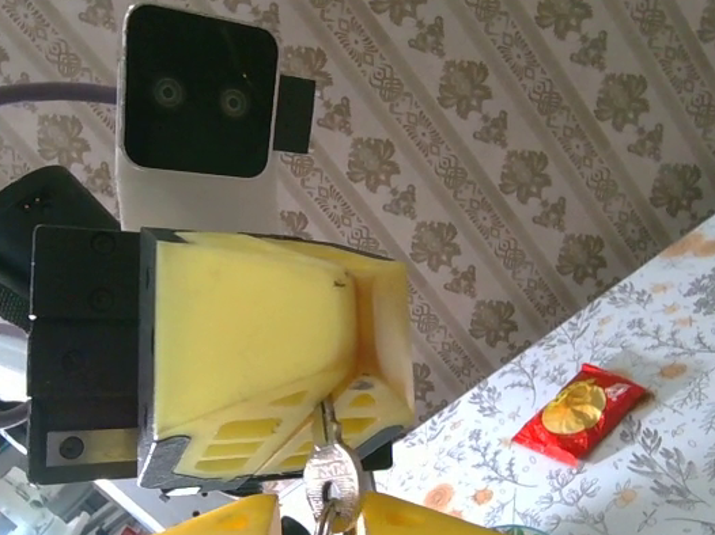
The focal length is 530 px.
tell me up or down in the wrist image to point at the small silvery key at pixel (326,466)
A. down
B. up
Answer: B. up
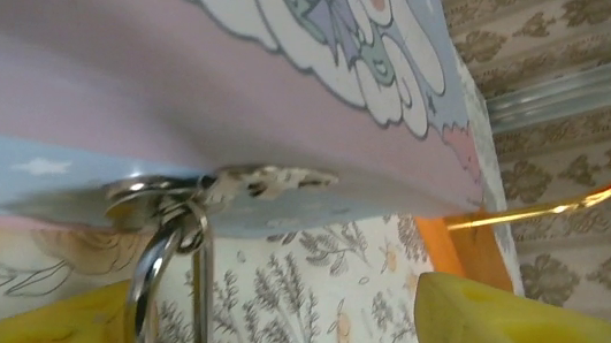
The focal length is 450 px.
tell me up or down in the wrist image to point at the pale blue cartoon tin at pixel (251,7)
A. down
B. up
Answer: B. up
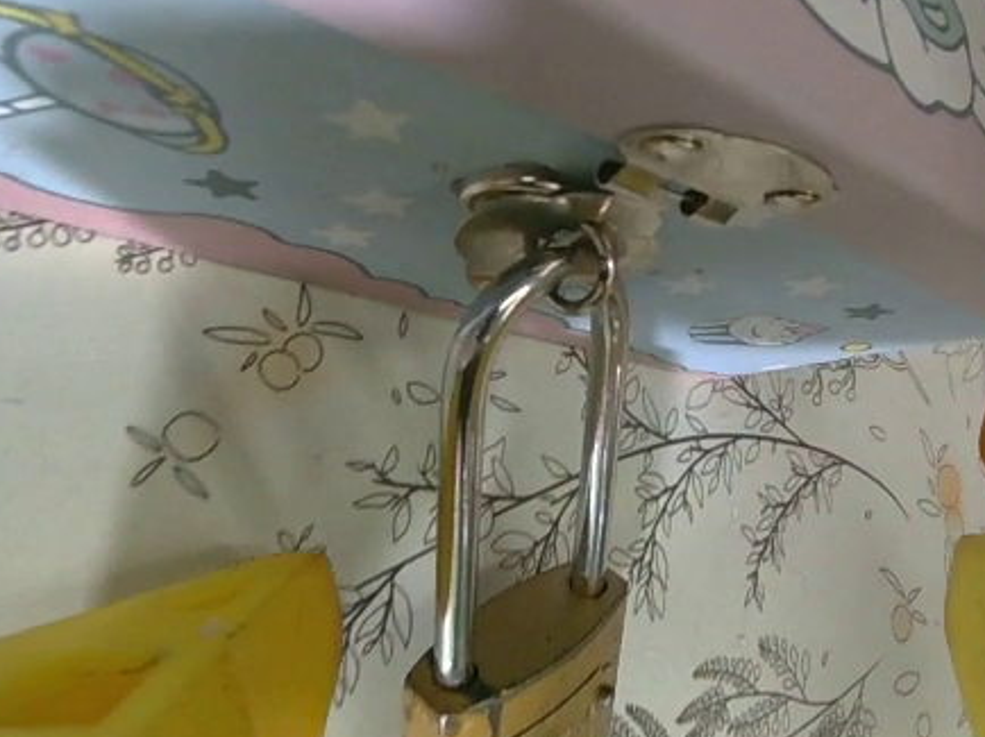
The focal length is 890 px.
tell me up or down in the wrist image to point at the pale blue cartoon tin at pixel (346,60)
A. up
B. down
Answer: A. up
